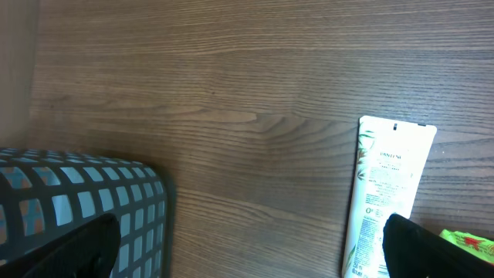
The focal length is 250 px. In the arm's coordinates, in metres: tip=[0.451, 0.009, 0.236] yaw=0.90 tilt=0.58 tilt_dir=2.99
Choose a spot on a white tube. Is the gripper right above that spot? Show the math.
White tube: pixel (395, 142)
Where the gripper would land: (303, 174)
Error right in the image ≈ 0.102 m
Error up in the image ≈ 0.040 m
Image right, in the arm's axes = (cos(yaw), sin(yaw)) = (cos(0.90), sin(0.90)) = (0.622, 0.783)
Image up, in the arm's axes = (-sin(yaw), cos(yaw)) = (-0.783, 0.622)
Move = error right × image right + error up × image up = 0.102 × (0.622, 0.783) + 0.040 × (-0.783, 0.622) = (0.032, 0.105) m
Goal = tip + move = (0.451, 0.009) + (0.032, 0.105) = (0.483, 0.114) m
Length of the move = √(0.032² + 0.105²) = 0.110 m
Lined up (within 0.02 m)? 0.110 ≥ 0.02, so no
